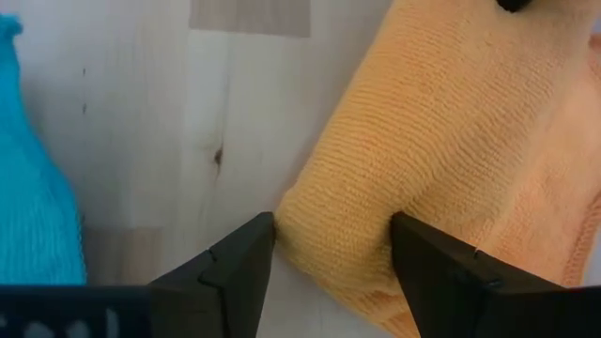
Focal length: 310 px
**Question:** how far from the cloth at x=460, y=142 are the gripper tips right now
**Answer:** About 5.3 cm

